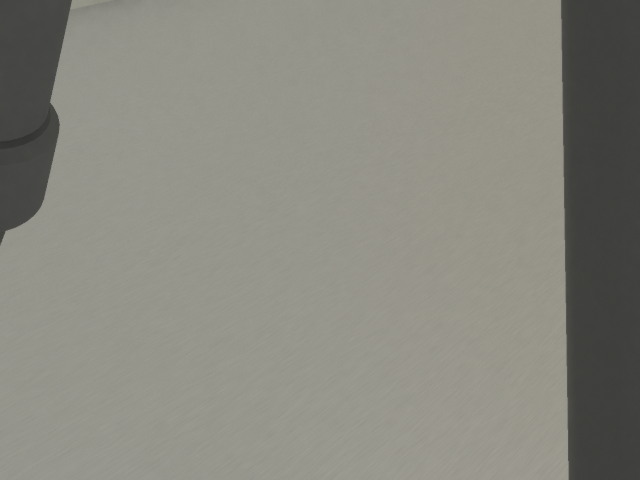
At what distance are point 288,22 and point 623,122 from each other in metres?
2.107

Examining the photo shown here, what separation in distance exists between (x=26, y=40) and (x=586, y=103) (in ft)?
0.907

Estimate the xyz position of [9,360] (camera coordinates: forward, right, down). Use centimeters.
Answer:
(90.1, -27.5, 10.7)

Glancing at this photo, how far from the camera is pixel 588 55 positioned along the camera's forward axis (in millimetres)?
179

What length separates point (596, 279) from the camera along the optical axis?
0.192 m

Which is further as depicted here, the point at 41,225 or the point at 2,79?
the point at 41,225

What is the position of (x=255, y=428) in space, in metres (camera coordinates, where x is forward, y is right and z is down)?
(0.791, -0.050, 0.147)

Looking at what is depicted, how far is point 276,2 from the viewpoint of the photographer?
2451mm

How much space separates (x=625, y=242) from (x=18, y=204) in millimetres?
330

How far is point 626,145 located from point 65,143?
1374 millimetres

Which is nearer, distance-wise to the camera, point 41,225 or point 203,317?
point 203,317

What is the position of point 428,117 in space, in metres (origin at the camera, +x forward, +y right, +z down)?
(1.539, 0.164, -0.185)

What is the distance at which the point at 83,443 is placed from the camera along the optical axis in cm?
78.0

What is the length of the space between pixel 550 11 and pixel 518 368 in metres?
1.554

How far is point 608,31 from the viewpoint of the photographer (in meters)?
0.173

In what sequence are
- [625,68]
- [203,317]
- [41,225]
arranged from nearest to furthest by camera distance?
[625,68], [203,317], [41,225]

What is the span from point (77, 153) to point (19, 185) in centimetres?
101.6

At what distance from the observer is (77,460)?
2.494ft

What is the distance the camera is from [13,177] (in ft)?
1.432

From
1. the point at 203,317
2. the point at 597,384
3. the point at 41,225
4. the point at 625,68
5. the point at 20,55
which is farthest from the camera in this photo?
the point at 41,225

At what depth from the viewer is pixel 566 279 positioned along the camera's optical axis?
0.213 meters

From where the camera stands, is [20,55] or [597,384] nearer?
[597,384]

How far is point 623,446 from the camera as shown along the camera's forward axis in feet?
0.640
